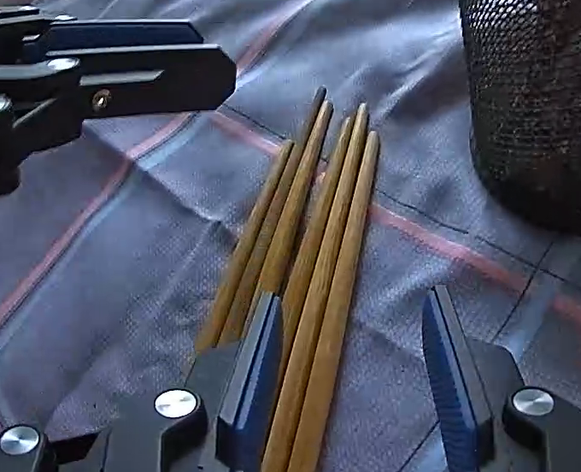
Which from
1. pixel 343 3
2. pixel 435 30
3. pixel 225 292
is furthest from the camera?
pixel 343 3

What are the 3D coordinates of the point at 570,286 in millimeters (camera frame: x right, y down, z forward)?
(79, 16, 135)

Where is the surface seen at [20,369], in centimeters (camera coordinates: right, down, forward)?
(-10.9, 5.5, 18.6)

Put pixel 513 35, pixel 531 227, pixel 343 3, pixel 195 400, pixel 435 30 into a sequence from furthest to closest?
pixel 343 3 → pixel 435 30 → pixel 531 227 → pixel 513 35 → pixel 195 400

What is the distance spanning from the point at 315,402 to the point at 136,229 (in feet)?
0.338

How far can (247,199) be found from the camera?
19.3 cm

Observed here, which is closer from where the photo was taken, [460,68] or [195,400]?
[195,400]

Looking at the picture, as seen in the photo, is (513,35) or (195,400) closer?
(195,400)

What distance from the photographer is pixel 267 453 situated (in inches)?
5.42

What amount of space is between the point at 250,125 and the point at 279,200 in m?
0.046

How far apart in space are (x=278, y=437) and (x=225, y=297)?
50mm

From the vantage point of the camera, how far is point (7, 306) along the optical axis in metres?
0.206

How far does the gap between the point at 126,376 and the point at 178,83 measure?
9.9 centimetres

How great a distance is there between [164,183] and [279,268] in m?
0.072

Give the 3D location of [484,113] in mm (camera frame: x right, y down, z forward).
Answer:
(56, -35, 143)

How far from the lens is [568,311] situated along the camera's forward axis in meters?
0.132

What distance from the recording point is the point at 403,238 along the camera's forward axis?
0.164 m

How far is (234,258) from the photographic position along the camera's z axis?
0.177 meters

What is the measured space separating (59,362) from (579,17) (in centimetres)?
19.6

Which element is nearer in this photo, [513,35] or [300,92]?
[513,35]

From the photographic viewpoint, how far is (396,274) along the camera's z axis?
0.158 m

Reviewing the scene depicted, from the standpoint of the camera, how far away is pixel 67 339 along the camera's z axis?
0.186 metres

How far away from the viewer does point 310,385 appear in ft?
0.477
